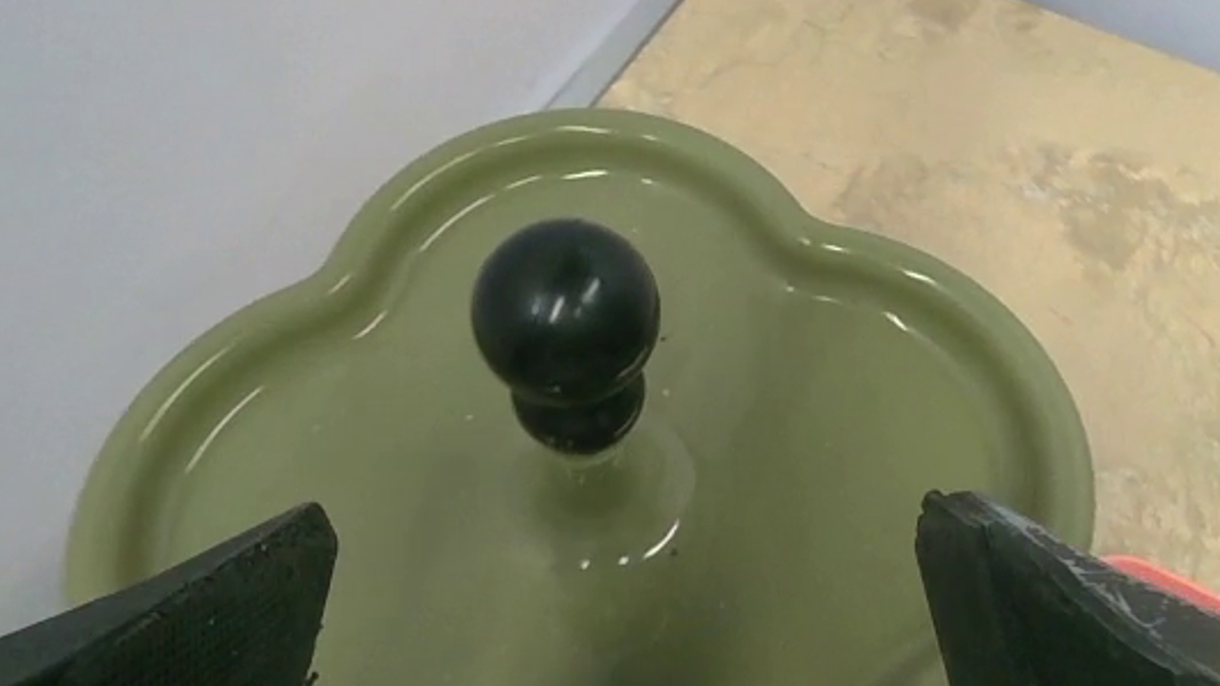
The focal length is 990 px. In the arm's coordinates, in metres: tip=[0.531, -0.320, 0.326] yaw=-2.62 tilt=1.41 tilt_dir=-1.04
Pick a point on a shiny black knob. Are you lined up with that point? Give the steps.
Shiny black knob: at (567, 290)
Going straight down, the gripper lands at: (654, 630)
Error right in the picture ≈ -0.011 m
Error up in the picture ≈ 0.027 m
Picture right, in the arm's axes = (cos(yaw), sin(yaw)) = (cos(-2.62), sin(-2.62)) = (-0.867, -0.498)
Picture up, in the arm's axes = (-sin(yaw), cos(yaw)) = (0.498, -0.867)
Move = error right · picture right + error up · picture up = -0.011 · (-0.867, -0.498) + 0.027 · (0.498, -0.867) = (0.023, -0.018) m
Goal = tip + move = (0.531, -0.320) + (0.023, -0.018) = (0.554, -0.338) m
Distance to move = √(0.023² + (-0.018)²) = 0.029 m
Lined up (within 0.02 m)? 0.029 ≥ 0.02, so no
